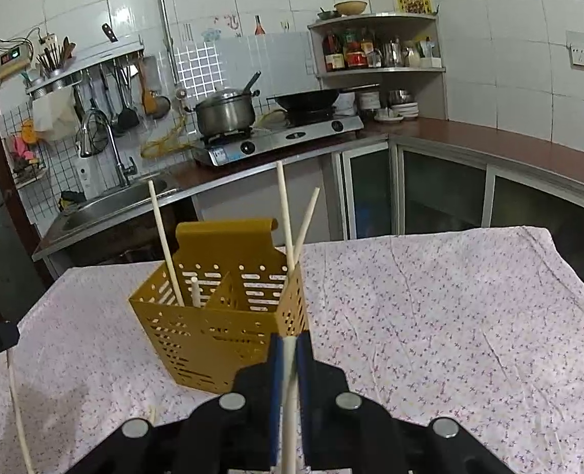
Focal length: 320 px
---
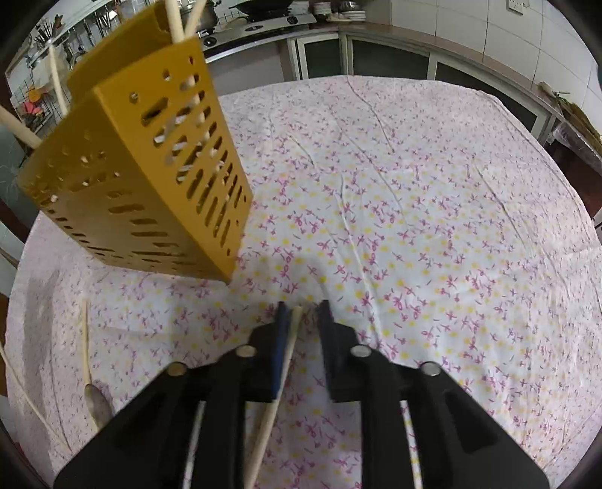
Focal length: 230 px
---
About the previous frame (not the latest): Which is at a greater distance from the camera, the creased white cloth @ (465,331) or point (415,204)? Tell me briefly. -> The farther one is point (415,204).
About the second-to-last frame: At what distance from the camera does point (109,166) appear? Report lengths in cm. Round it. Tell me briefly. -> The depth is 131cm.
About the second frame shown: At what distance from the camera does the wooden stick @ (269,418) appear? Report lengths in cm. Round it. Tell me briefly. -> That's 10cm.
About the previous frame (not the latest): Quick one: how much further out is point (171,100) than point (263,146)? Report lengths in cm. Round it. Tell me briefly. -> 19cm farther.
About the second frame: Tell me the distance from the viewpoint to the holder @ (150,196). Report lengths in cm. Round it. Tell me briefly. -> About 8cm from the camera.
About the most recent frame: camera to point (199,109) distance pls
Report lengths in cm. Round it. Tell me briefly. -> Depth: 9cm.
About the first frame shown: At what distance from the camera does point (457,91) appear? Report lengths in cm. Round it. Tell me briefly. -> 146cm from the camera.
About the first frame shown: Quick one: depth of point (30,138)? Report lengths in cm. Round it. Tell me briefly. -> Approximately 103cm.
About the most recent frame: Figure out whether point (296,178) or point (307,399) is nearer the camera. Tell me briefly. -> That's point (307,399).
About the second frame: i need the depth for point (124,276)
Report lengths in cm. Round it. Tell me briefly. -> 15cm from the camera.
